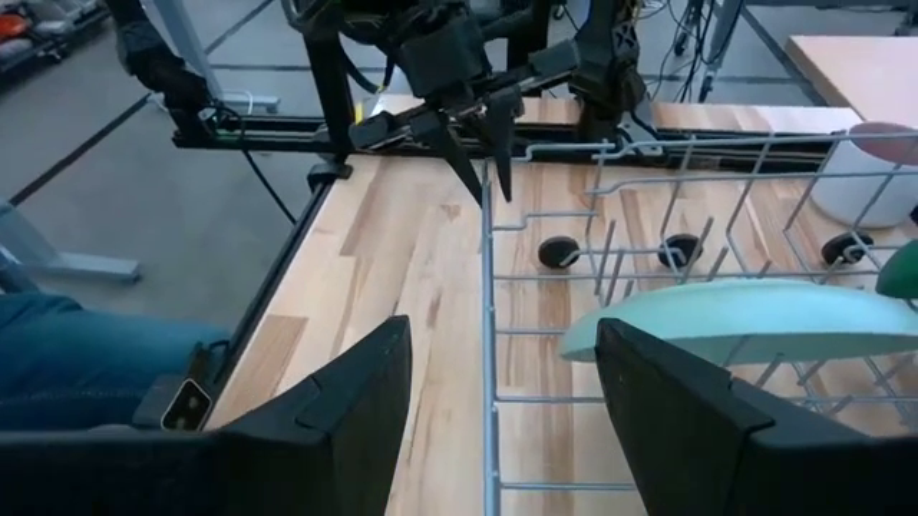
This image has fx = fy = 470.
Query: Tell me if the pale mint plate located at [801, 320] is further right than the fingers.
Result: Yes.
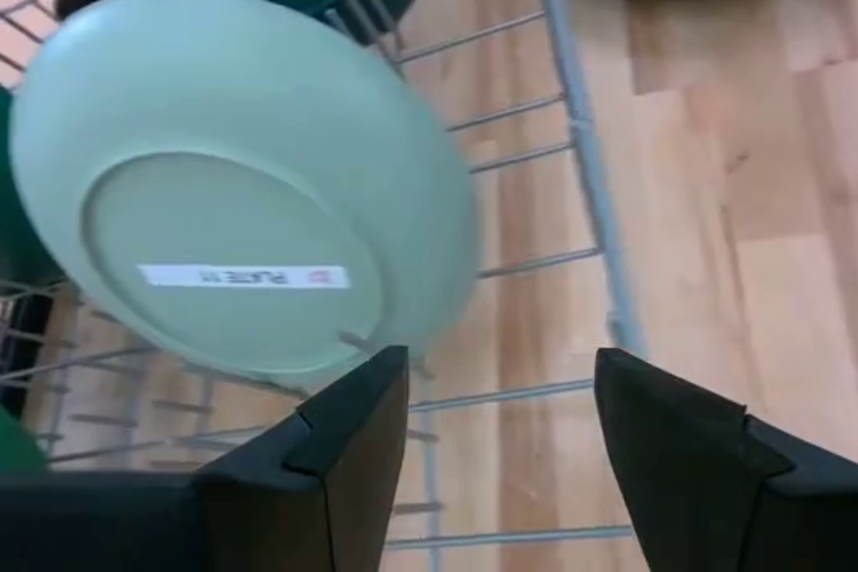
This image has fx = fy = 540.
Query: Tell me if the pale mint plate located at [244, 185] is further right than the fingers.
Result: No.
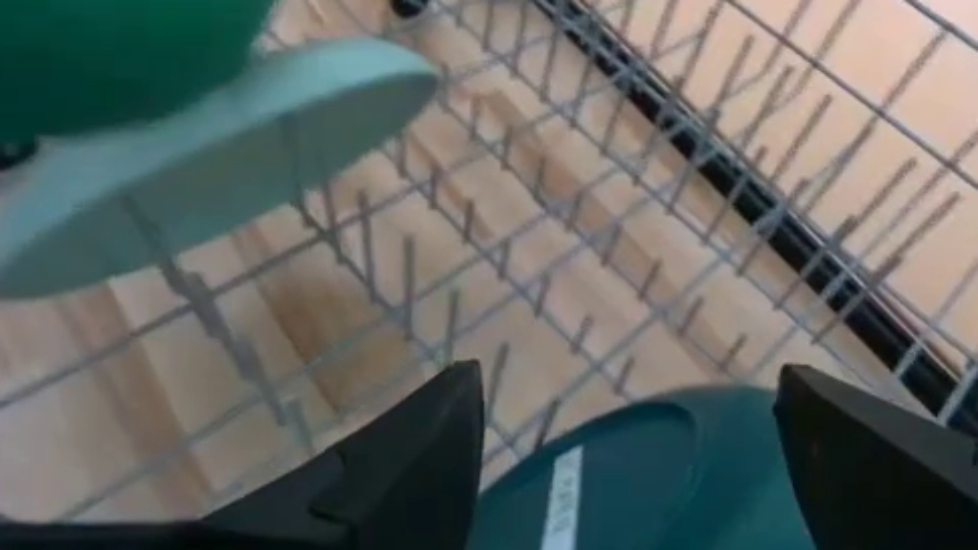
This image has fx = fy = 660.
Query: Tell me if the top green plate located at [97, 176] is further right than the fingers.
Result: No.
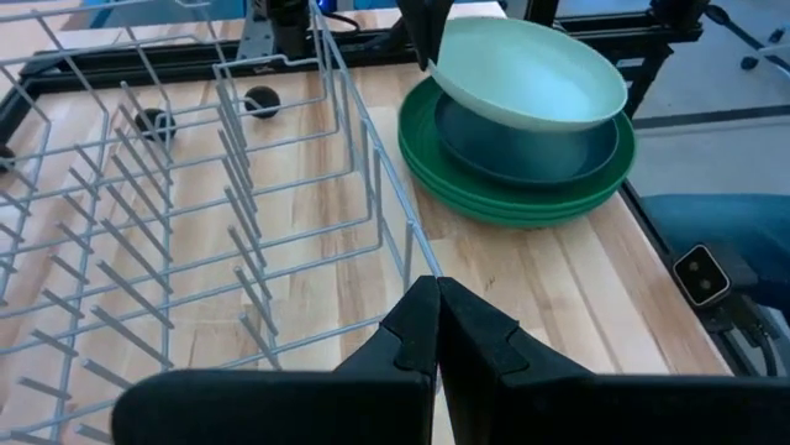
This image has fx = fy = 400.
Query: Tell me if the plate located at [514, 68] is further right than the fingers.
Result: Yes.
